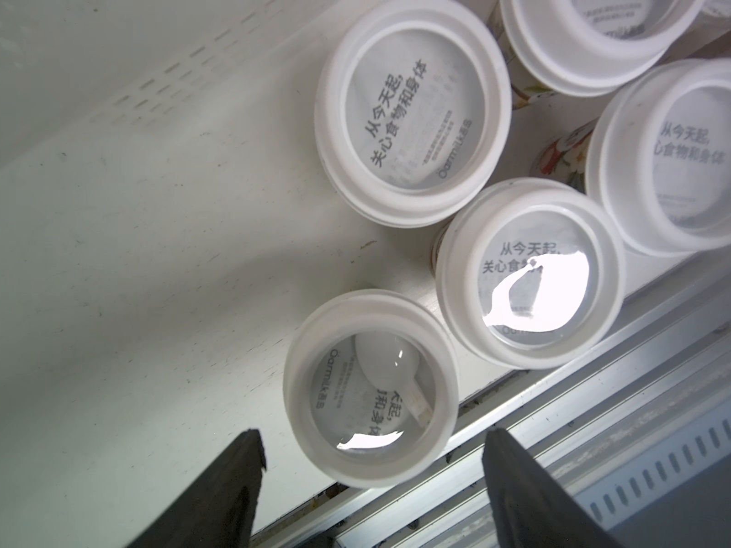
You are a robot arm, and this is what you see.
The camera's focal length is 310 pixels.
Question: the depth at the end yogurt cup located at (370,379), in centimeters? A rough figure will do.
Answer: 12 centimetres

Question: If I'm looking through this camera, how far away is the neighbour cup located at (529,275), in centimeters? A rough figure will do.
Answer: 12 centimetres

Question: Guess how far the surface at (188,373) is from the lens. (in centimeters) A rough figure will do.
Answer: 19 centimetres

